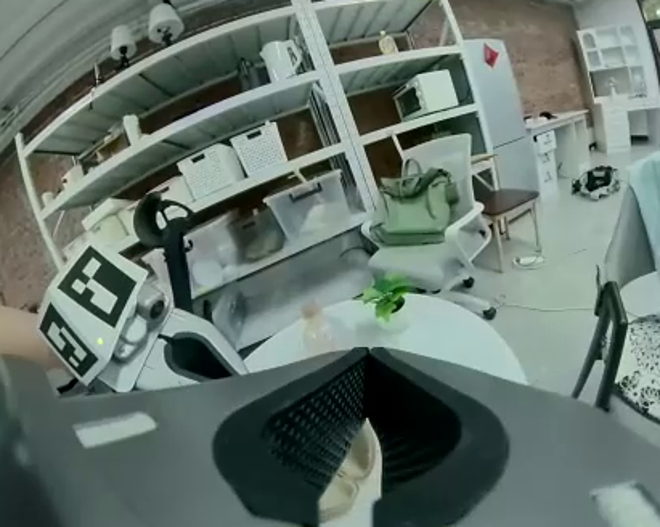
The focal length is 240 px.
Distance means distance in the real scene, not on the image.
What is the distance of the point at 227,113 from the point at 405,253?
3.864 ft

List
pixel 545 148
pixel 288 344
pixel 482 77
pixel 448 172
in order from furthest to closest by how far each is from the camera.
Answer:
pixel 545 148, pixel 482 77, pixel 448 172, pixel 288 344

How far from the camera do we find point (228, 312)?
1.509m

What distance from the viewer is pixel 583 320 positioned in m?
0.724

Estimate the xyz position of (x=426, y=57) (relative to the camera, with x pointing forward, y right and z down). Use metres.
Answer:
(1.083, 0.543, -1.258)

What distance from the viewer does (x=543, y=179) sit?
5.208 ft

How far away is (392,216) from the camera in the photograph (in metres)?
1.178

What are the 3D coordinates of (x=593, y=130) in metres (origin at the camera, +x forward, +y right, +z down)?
(1.911, 3.761, -1.848)

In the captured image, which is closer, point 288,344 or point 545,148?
point 288,344

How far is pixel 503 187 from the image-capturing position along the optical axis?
1.502 metres

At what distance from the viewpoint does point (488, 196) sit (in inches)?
50.94

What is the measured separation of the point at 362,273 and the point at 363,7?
1.741 m

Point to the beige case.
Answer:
(362, 463)

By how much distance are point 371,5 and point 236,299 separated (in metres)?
2.142

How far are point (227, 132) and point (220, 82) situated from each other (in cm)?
38.2

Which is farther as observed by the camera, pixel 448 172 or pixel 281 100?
pixel 281 100

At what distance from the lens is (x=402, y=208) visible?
116.1cm

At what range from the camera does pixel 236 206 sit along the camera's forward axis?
171.9cm
